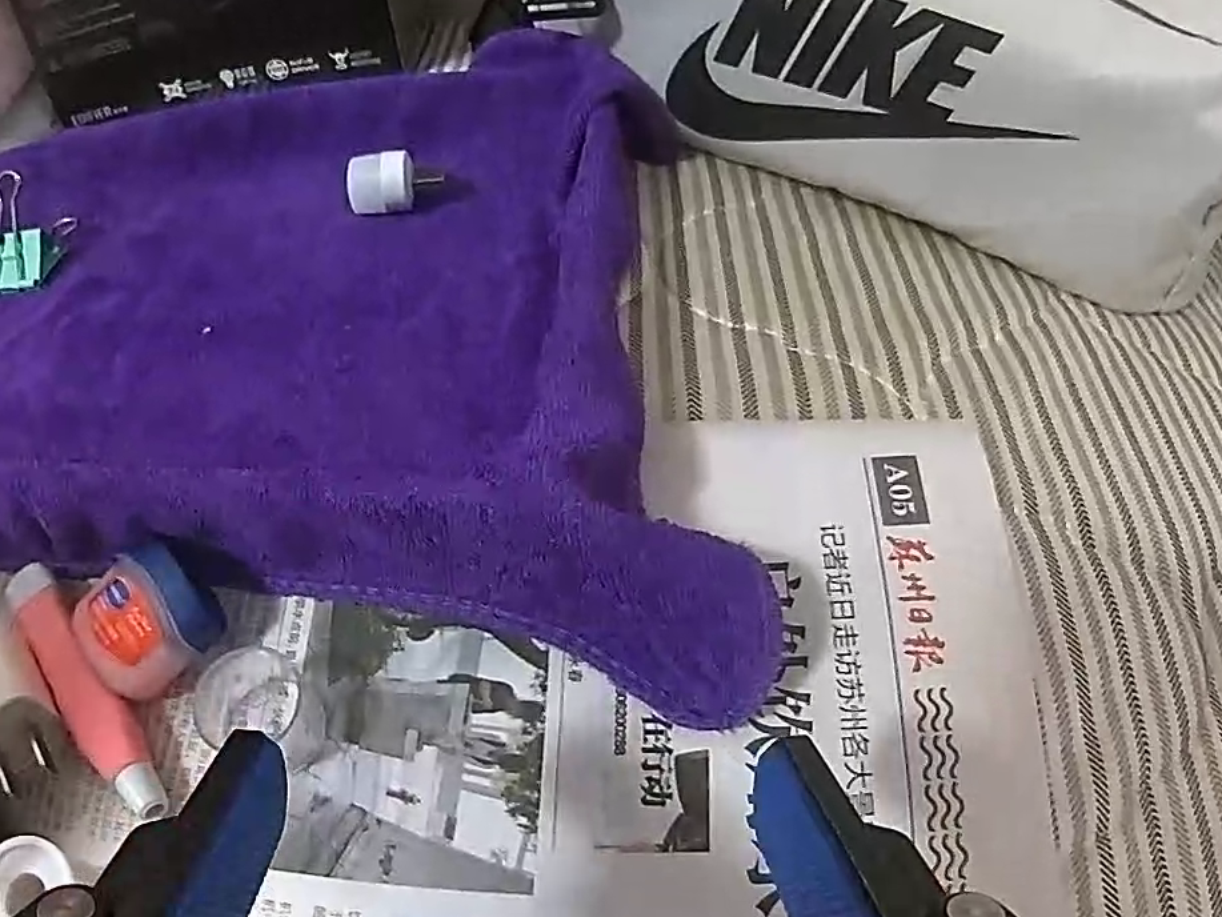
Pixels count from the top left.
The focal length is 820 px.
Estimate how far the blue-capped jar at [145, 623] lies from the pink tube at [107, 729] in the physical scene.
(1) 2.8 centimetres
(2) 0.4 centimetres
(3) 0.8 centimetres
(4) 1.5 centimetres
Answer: 1
